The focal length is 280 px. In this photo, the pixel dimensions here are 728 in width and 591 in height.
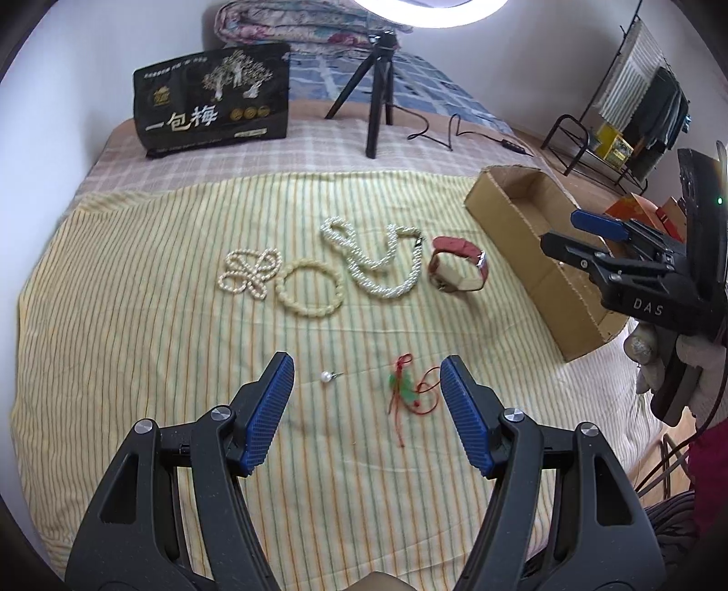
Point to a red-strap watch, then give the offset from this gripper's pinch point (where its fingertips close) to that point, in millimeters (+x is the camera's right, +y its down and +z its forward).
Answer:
(459, 268), offset (101, -54, 159)

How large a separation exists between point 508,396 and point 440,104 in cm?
73.7

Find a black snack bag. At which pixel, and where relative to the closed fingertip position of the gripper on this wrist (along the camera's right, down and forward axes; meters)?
(214, 97), offset (-0.207, -0.295, 0.147)

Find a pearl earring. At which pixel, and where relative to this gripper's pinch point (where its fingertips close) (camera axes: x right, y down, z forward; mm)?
(326, 375), offset (-29, 32, 72)

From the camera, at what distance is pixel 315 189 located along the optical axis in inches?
12.18

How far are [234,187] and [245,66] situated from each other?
0.183 meters

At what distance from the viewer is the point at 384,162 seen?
37.5 cm

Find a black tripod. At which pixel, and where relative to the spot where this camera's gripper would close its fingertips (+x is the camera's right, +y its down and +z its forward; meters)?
(377, 90), offset (0.018, -0.316, 0.200)

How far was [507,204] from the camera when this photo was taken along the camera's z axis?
10.88 inches

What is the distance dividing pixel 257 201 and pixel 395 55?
51.68 inches

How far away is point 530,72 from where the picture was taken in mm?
1222

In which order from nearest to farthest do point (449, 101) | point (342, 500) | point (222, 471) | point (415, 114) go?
point (222, 471) → point (342, 500) → point (415, 114) → point (449, 101)

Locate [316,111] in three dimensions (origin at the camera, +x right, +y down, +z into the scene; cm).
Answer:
(-8.9, -32.2, 43.6)

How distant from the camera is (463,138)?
0.491 meters

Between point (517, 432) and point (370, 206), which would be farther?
point (370, 206)

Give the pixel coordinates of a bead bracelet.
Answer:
[311, 291]

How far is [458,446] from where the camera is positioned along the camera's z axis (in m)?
0.193

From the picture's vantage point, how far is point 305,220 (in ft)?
0.922

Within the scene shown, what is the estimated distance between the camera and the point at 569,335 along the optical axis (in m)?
0.245

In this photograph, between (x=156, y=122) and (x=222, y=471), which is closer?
(x=222, y=471)

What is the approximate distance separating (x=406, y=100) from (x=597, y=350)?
0.679 m

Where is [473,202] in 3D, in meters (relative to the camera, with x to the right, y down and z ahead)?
(0.139, -0.108, 0.331)

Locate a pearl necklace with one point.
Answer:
[376,263]
